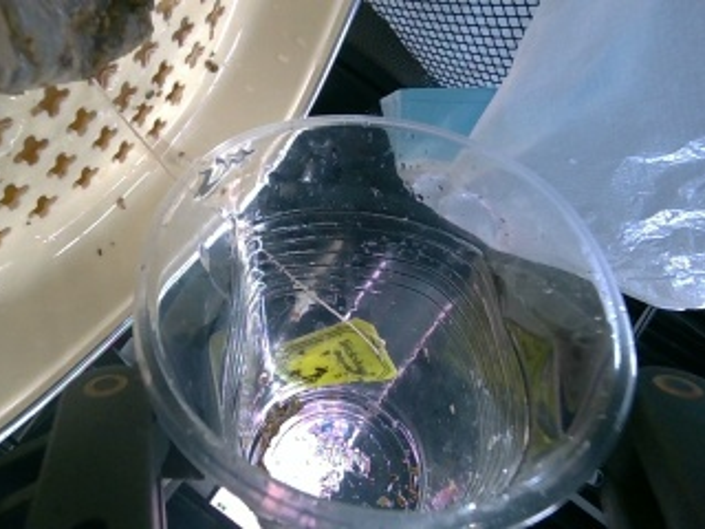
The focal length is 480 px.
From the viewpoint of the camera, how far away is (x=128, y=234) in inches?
5.04

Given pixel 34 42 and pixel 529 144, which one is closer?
pixel 34 42

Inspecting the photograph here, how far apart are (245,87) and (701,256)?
0.451 feet

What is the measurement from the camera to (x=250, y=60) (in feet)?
0.44

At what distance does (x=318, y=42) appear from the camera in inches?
5.01

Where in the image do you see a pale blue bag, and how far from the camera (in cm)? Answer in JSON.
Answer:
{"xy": [666, 142], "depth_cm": 11.9}

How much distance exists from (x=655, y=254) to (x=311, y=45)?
0.11 m

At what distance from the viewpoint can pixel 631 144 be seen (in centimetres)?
12.4

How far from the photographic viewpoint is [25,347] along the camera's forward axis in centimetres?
10.2

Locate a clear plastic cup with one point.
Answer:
(384, 331)

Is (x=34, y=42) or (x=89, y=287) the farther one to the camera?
(x=89, y=287)

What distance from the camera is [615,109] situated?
0.397 ft

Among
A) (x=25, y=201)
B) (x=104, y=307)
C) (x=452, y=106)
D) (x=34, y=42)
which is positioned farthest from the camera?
(x=452, y=106)

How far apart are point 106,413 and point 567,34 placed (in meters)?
0.12

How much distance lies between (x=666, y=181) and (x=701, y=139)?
1.3 centimetres

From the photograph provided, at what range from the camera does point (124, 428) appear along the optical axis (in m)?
0.06

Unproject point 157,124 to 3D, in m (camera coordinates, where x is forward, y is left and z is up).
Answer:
(0.126, 0.053, 0.038)

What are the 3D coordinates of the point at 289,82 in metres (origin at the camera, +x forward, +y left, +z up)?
(0.136, 0.018, 0.052)

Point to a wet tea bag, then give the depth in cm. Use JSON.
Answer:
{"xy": [27, 38], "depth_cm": 6.1}

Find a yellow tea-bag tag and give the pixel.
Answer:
(338, 355)

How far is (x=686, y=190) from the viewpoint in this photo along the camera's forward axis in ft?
0.41
